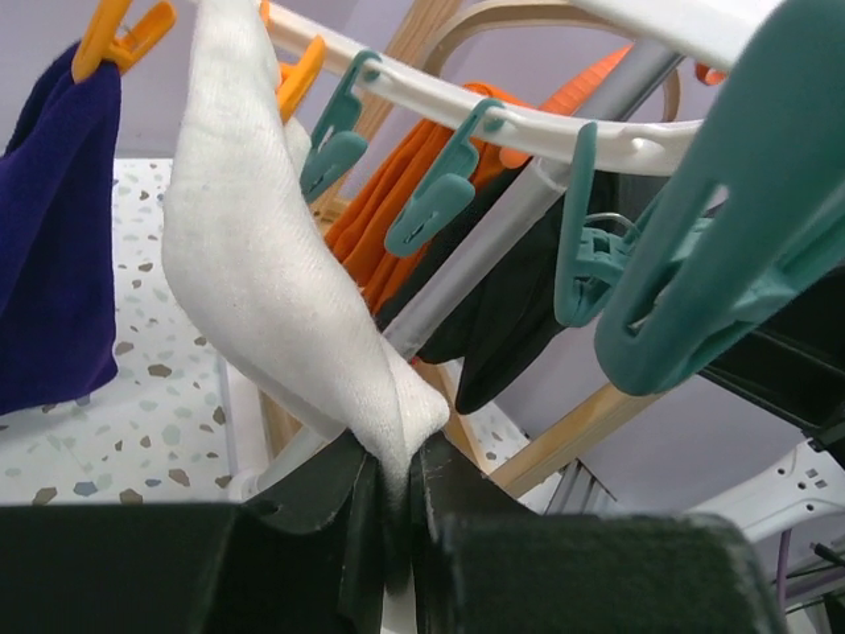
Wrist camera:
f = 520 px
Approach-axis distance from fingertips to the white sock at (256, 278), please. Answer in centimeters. 1.1 centimeters
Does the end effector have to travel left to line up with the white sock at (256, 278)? yes
